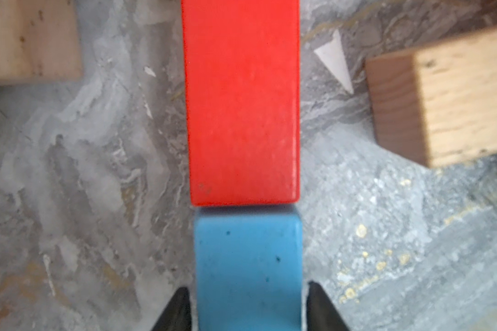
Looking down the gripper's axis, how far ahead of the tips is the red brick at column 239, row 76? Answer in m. Approximately 0.008 meters.
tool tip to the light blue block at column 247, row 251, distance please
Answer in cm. Around 2.5 centimeters to the light blue block at column 247, row 251.
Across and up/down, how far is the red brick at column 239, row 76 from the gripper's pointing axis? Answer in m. The in-plane displacement from the gripper axis to the red brick at column 239, row 76 amounts to 0.002 meters to the left and 0.064 meters up.
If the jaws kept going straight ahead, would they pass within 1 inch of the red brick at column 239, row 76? nope
